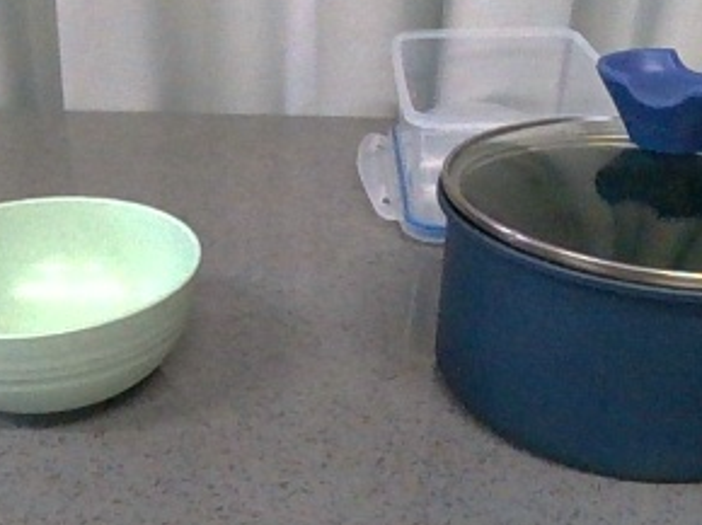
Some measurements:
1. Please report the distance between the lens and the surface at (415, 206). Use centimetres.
57.1
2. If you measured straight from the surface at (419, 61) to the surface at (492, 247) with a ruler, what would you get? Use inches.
16.7
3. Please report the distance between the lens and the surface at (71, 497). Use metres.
0.344
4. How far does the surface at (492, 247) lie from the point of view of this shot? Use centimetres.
35.7
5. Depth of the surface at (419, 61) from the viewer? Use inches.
29.7
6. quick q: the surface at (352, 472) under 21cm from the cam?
no
